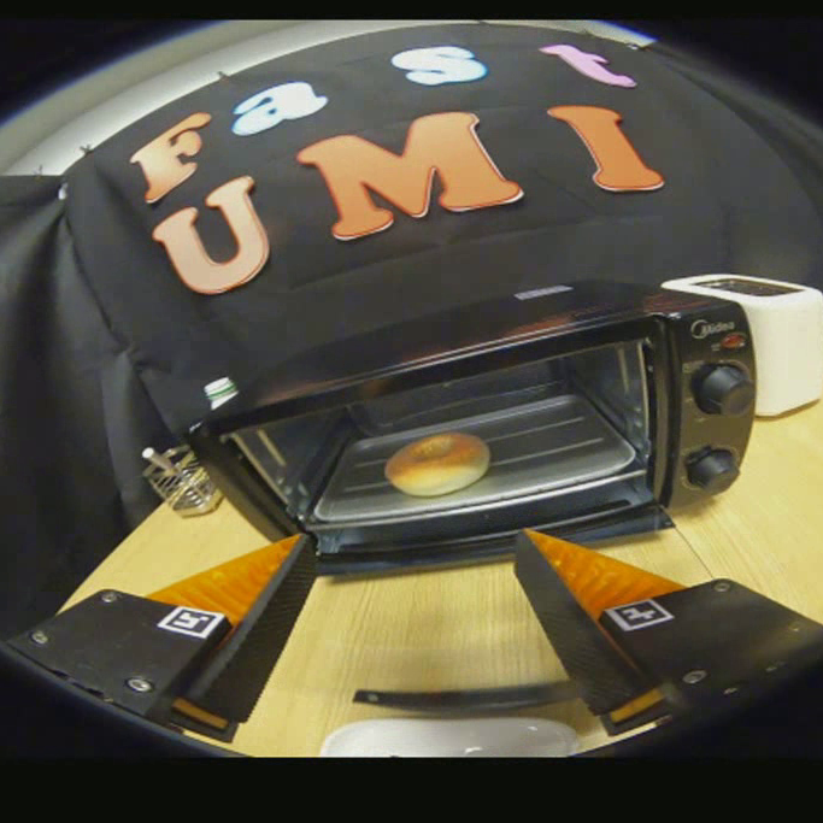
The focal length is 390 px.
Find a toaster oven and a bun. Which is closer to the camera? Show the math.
Toaster oven: at (475, 353), depth: about 19.3 cm
Bun: at (436, 463), depth: about 26.7 cm
Compare the depths: 19.3 < 26.7
Closer to the camera: toaster oven
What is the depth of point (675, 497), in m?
0.204
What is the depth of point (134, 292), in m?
0.723
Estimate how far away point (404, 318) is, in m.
0.722
